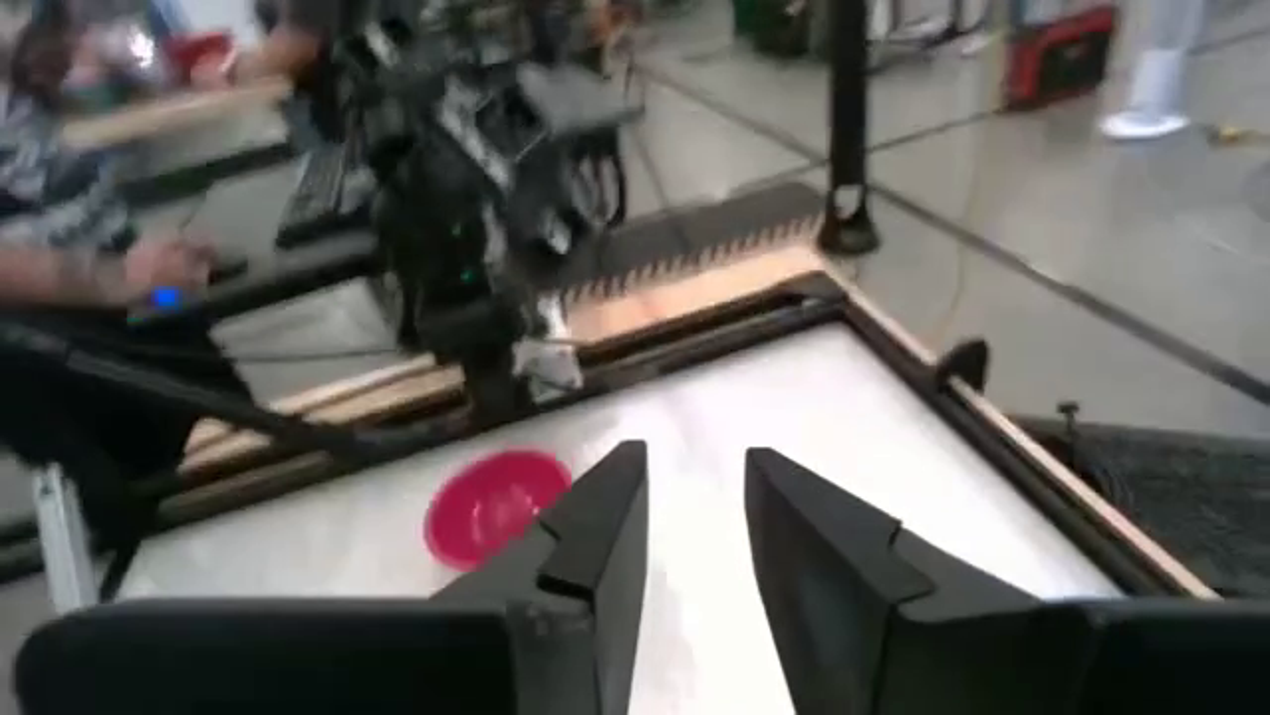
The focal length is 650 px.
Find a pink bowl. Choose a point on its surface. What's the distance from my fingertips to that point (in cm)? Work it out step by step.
Where the fingertips would meet: at (698, 470), depth: about 10.9 cm
Pink bowl: at (487, 505), depth: about 54.3 cm
Ahead = object depth - fingertip depth = 54.3 - 10.9 = 43.4 cm
Right of the fingertips: about -13.6 cm
Down from the fingertips: about 10.4 cm
Straight-line distance = sqrt(ahead^2 + right^2 + down^2) = sqrt(43.4^2 + (-13.6)^2 + 10.4^2) = 46.7 cm
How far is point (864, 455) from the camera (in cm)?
53.1
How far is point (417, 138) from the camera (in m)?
0.414
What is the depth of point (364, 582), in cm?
51.6
